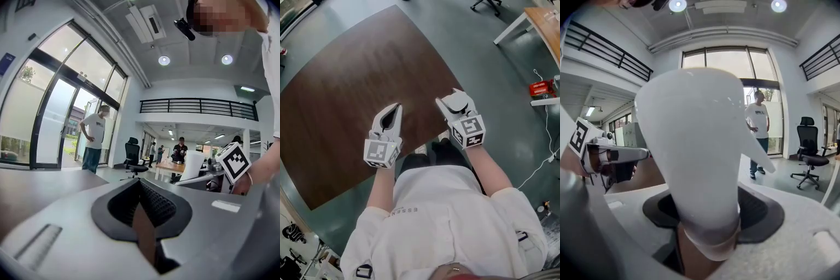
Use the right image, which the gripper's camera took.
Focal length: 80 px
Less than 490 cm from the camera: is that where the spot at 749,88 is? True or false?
True
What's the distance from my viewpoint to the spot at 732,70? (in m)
Around 2.203 m.
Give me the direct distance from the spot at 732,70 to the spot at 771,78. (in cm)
146.3 cm
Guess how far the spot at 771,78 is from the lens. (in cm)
It's 188.4 cm away.
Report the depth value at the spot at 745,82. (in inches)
About 81.8 in from the camera.
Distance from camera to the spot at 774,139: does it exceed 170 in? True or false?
False
